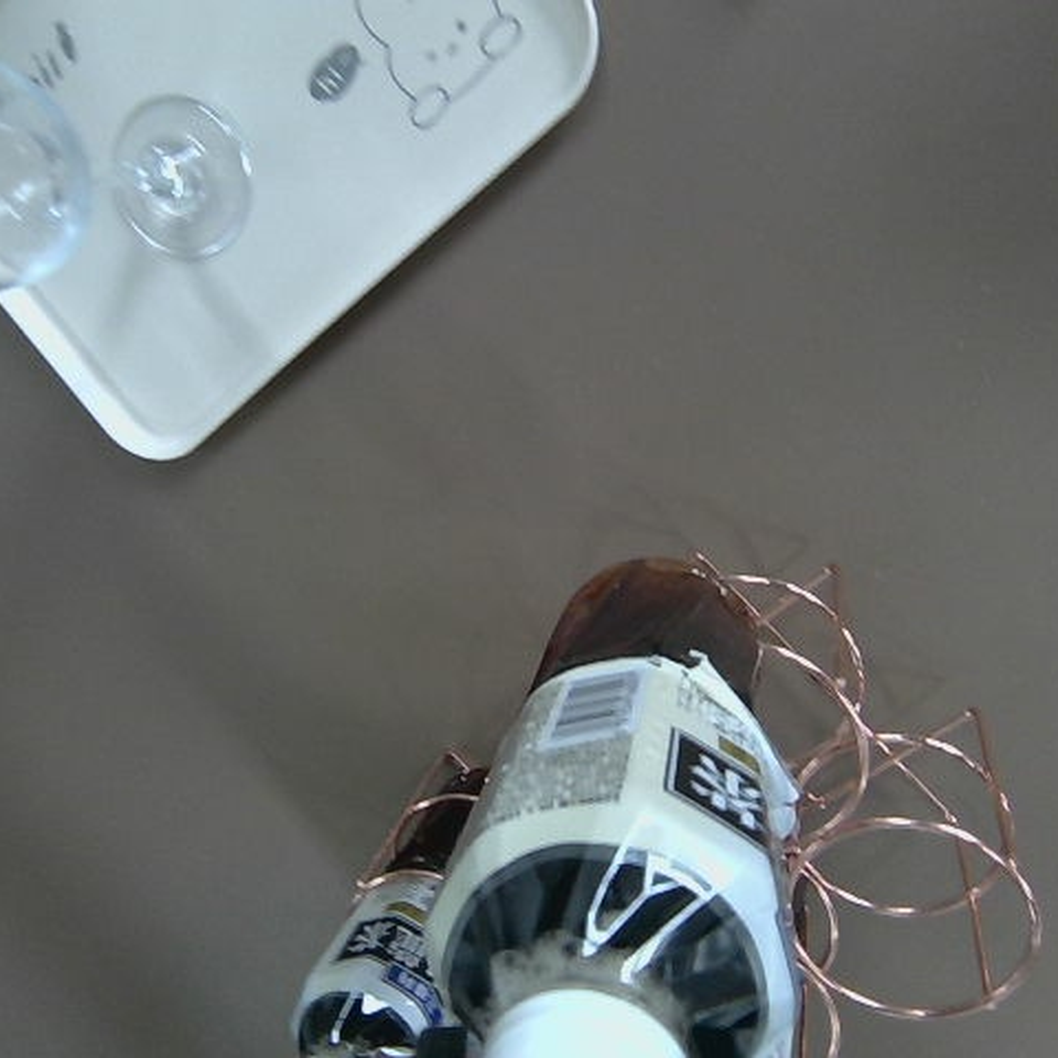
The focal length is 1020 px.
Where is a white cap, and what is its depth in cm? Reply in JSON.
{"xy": [567, 1023], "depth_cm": 15.2}
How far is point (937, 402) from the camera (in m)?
0.416
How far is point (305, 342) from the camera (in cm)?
47.2
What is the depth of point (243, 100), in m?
0.442
